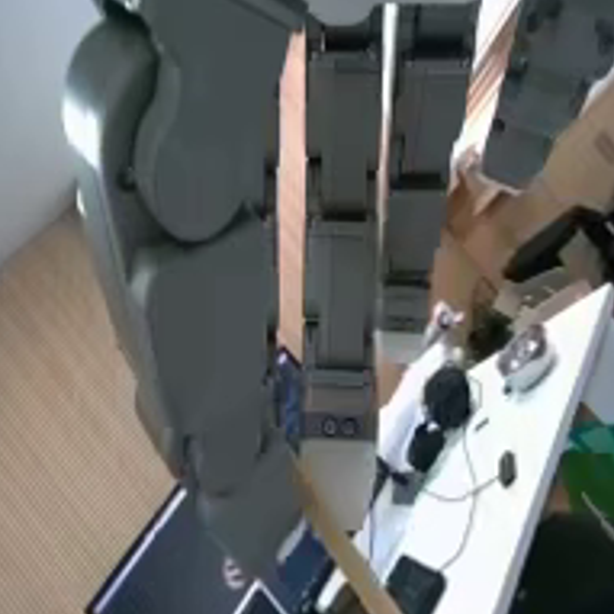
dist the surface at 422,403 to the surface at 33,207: 7.5 ft
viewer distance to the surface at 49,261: 8.6 ft
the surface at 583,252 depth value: 7.4 ft
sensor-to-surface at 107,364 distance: 8.4 ft
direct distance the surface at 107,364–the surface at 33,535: 2.4 ft
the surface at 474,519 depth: 2.4 ft
